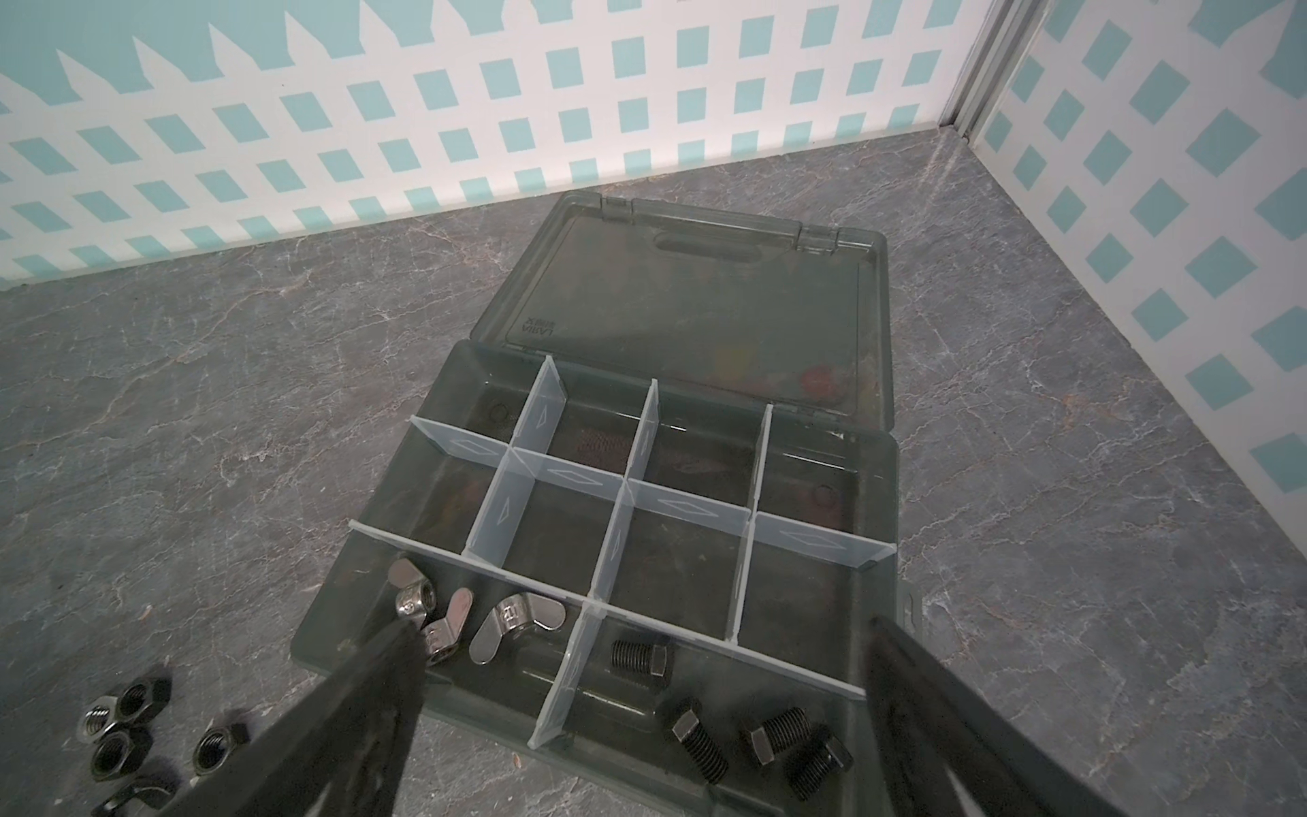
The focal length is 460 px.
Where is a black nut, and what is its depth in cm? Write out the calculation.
Pixel: (147, 693)
Opposite edges: (117, 701), (168, 701)
Size in the image = 168 - 117 = 51 px
True size ~ 2.9 cm
Depth = focal length * true size / size in the image = 460 * 2.9 / 51 = 26.2 cm
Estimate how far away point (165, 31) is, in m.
0.374
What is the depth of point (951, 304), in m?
0.374
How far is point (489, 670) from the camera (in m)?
0.271
